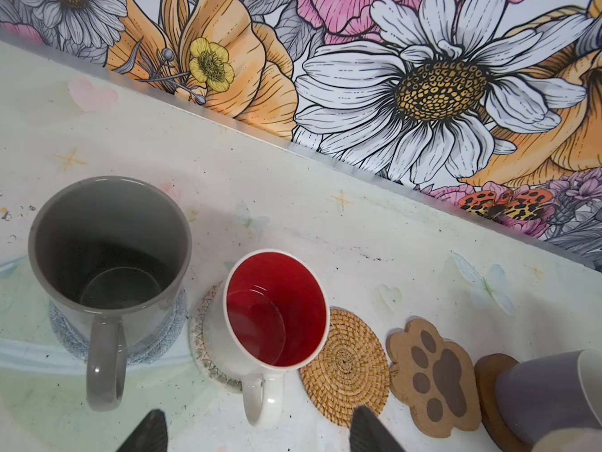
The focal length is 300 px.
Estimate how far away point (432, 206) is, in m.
0.51
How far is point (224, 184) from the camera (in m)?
0.37
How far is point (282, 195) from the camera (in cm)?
39.0
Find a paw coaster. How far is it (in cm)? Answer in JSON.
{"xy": [431, 372], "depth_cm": 34.1}
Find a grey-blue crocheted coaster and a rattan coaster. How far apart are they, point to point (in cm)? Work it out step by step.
Grey-blue crocheted coaster: at (150, 349), depth ≈ 25.3 cm
Rattan coaster: at (345, 379), depth ≈ 30.4 cm
Difference in the image plane ≈ 18.2 cm
Depth difference = 30.4 − 25.3 = 5.1 cm
Straight-line distance = √(difference in the image plane² + depth difference²) = √(18.2² + 5.1²) = 18.9 cm
